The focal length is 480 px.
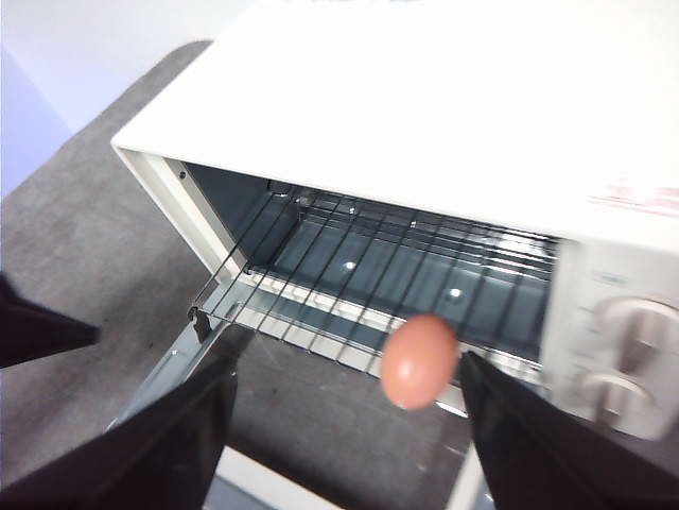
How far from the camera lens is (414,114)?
26.2 centimetres

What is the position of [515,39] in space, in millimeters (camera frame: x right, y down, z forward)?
(98, -125, 283)

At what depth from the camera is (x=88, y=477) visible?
0.230ft

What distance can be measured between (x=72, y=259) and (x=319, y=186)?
1.496ft

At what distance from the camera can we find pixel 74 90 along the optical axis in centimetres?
122.7

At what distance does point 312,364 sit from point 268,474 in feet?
0.306

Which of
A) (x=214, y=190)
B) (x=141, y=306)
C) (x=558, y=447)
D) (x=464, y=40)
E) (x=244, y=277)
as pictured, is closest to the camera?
(x=558, y=447)

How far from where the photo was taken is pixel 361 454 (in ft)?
1.165

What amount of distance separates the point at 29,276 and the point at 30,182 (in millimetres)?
212

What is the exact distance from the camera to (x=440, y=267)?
0.427 metres

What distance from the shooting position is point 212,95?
32.9cm

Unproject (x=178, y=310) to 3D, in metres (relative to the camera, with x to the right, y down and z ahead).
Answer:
(-0.171, 0.058, 0.486)

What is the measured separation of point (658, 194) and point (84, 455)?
0.683 ft

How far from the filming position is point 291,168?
25.9 centimetres

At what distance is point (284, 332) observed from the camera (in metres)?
0.420

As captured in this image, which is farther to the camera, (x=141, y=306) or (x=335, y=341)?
(x=141, y=306)

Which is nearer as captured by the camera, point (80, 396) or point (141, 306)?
point (80, 396)

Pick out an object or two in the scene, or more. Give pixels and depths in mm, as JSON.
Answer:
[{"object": "egg", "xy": [419, 362], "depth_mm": 293}, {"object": "oven", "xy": [446, 118], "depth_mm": 253}]
